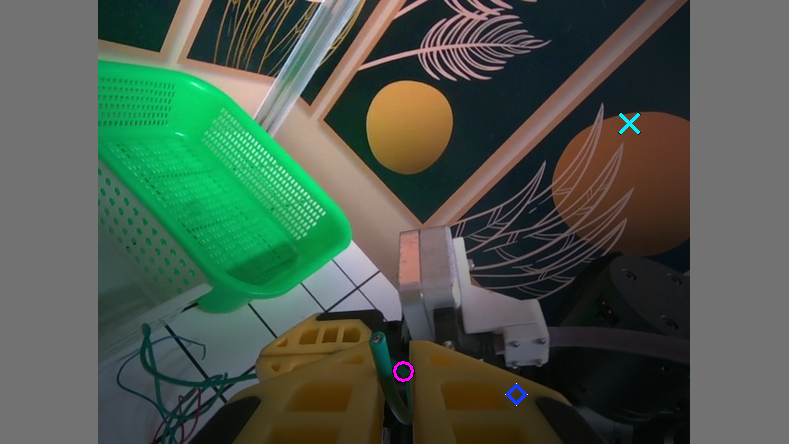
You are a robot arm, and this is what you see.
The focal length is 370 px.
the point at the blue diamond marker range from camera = 0.065 m
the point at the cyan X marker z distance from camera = 0.564 m
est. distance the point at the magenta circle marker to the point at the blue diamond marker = 0.114 m
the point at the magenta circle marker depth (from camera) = 0.171 m
